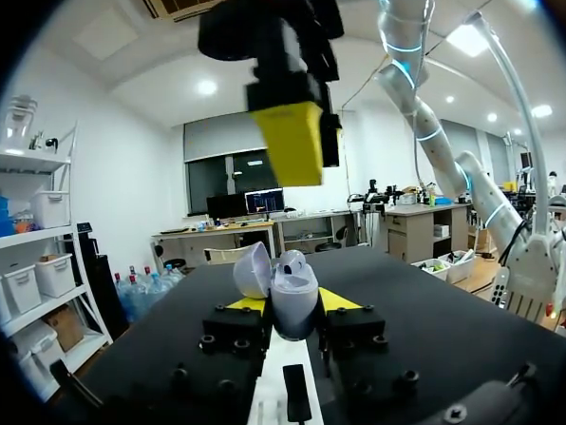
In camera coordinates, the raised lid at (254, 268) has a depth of 0.3 feet.
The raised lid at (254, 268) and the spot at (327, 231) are 8.9 feet apart.
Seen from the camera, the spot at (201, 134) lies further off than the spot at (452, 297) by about 8.7 feet.
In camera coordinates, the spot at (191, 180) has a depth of 9.8 feet.
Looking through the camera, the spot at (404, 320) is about 0.8 feet away.
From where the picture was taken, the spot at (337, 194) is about 9.3 feet away.
